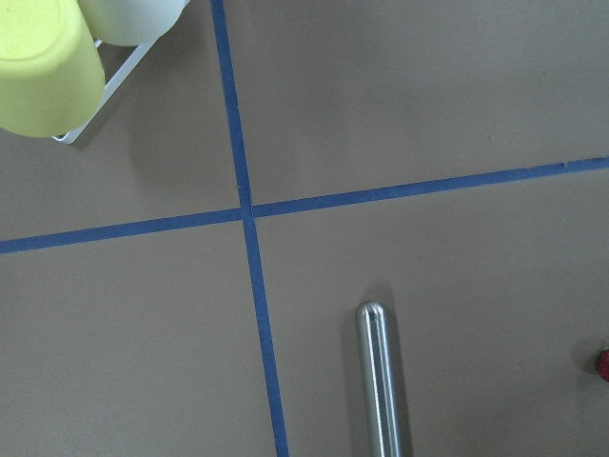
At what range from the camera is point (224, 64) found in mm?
347

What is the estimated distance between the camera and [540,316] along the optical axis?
37.1 cm

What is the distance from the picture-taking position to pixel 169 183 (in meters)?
0.348

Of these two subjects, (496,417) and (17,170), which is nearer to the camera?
(17,170)

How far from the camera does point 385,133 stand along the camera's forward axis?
358mm

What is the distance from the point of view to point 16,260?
342 millimetres

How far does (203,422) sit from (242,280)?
0.118 metres

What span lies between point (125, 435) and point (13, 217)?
19.2 centimetres

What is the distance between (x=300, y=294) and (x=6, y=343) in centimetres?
23.2

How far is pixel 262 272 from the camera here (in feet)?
1.163

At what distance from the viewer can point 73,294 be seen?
345mm

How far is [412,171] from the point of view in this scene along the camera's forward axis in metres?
0.360

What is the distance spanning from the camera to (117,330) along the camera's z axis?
1.143ft

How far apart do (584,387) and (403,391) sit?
157mm

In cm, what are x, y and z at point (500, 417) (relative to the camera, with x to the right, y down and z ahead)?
(16.4, 15.7, 37.1)

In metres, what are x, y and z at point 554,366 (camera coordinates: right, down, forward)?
(0.211, 0.114, 0.373)

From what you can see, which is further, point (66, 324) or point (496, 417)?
point (496, 417)

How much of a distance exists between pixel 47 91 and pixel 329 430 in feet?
1.019

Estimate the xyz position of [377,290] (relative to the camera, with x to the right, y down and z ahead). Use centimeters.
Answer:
(5.9, 4.9, 36.1)

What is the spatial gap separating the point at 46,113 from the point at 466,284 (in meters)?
0.320

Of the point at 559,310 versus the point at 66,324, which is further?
the point at 559,310
